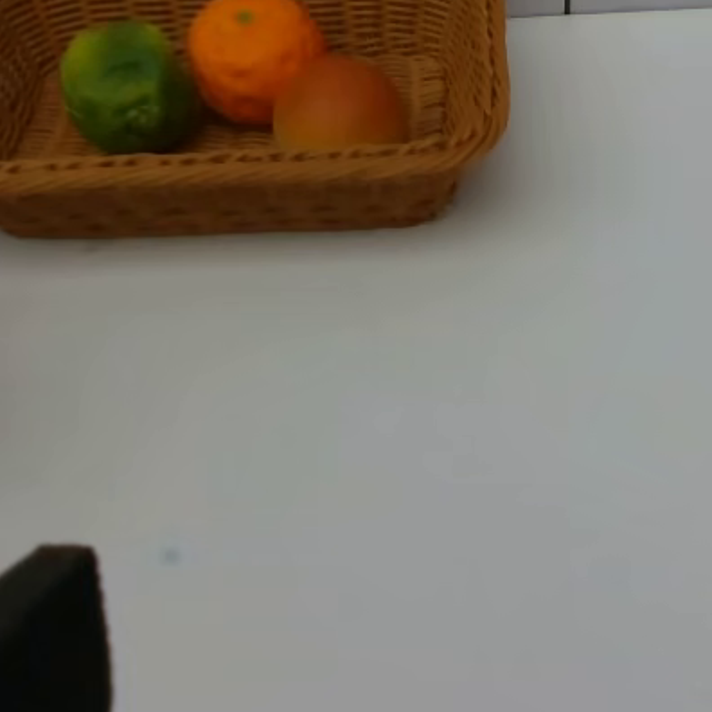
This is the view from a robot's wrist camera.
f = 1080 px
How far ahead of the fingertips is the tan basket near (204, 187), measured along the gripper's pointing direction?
0.375 metres forward.
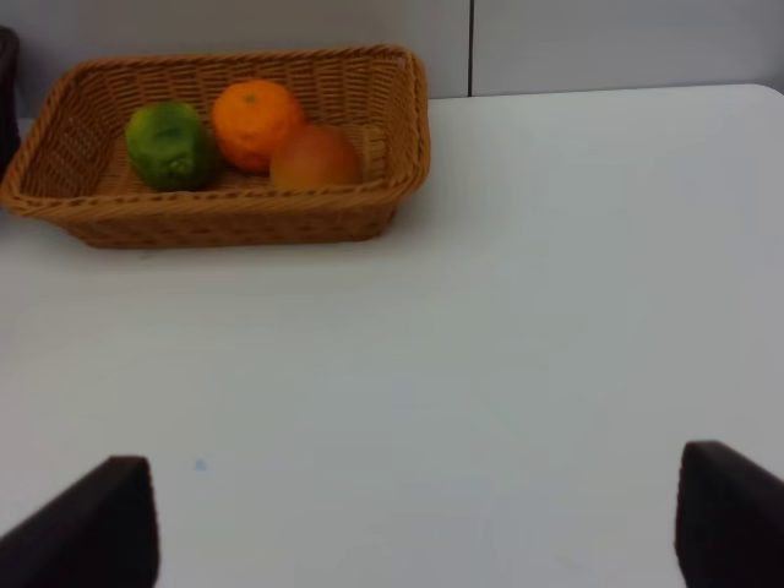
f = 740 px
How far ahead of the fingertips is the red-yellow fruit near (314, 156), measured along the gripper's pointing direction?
0.420 metres forward.
